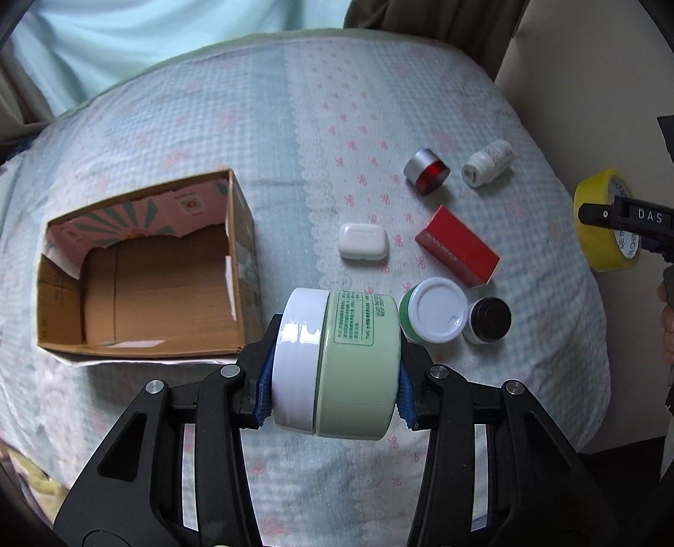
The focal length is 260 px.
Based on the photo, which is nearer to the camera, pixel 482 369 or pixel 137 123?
pixel 482 369

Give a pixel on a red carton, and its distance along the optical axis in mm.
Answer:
[457, 247], 285 mm

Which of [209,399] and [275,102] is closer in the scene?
[209,399]

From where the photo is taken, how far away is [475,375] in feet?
0.915

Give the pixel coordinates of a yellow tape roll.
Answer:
(601, 249)

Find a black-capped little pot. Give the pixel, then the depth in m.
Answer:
[489,320], 0.261 m

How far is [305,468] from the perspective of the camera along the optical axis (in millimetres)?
241

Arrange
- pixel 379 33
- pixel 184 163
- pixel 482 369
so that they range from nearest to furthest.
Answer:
pixel 482 369 → pixel 184 163 → pixel 379 33

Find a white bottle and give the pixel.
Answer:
(487, 164)

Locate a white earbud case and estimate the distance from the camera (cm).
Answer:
[363,242], 30.2 cm

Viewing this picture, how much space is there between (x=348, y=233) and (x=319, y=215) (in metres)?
0.049

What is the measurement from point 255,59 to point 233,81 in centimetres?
8.5

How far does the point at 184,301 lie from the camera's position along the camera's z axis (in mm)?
284

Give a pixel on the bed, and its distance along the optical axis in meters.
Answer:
(250, 123), 0.353 meters

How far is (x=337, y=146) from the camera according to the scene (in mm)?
349

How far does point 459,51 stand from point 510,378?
804 mm

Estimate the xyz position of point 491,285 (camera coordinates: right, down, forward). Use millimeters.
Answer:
(210, 20, 312)

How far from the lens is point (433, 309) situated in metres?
0.255

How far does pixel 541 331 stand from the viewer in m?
0.293

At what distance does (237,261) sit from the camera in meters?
0.204

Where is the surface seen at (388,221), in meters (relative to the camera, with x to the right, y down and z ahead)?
(0.066, -0.066, 0.328)

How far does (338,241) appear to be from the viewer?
30.8cm

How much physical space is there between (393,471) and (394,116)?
1.692 feet
